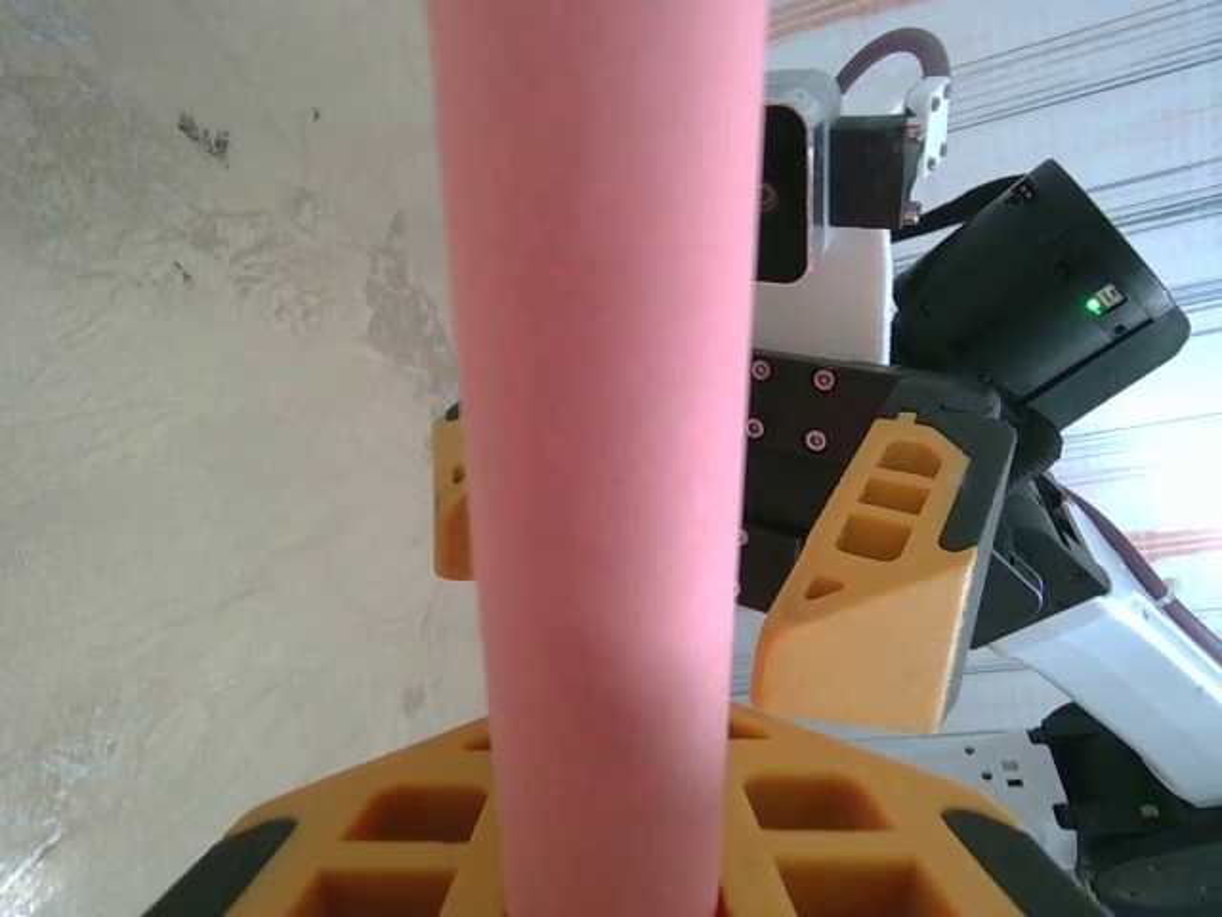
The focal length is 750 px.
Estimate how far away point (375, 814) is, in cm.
6.8
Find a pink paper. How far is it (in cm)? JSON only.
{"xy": [600, 119], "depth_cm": 3.9}
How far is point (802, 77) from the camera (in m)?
0.160
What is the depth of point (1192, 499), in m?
0.637
